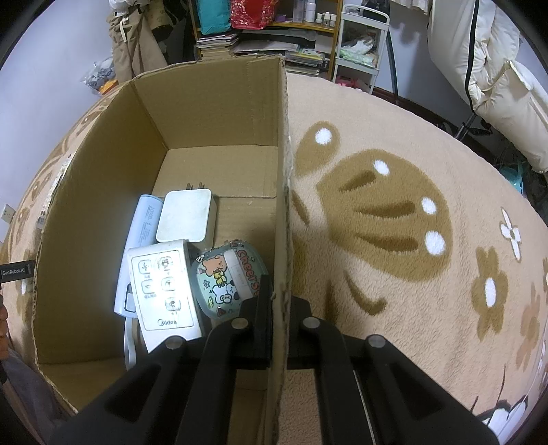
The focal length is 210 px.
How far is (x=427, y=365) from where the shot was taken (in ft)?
0.422

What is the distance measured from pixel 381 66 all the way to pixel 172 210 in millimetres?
1308

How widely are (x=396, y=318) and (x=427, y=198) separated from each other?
0.147 meters

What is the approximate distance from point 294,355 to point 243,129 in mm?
207

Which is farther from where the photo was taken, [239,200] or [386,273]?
[239,200]

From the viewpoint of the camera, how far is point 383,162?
22.4 cm

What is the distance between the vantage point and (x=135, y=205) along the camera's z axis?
0.578 ft

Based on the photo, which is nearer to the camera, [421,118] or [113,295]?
[113,295]

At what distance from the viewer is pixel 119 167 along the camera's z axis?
0.485 ft

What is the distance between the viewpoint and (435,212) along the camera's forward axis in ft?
0.639

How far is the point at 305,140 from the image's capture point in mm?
238

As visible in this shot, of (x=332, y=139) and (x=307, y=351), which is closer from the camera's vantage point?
(x=307, y=351)

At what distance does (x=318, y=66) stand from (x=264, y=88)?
0.926 meters

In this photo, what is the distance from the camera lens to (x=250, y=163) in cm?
21.7

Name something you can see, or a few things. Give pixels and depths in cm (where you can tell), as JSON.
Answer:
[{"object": "open cardboard box", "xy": [282, 170]}, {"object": "blue power bank", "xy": [146, 223], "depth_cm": 16.2}, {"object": "white Midea remote", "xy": [164, 291], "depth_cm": 13.5}, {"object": "white charger", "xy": [186, 219], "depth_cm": 16.6}, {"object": "round cartoon case", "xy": [229, 280], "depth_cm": 14.4}]

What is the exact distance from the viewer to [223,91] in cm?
15.9

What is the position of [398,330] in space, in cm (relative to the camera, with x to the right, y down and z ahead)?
(11.1, 9.2, 14.8)

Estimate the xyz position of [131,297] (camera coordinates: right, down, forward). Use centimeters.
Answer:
(-11.3, 5.6, 13.5)
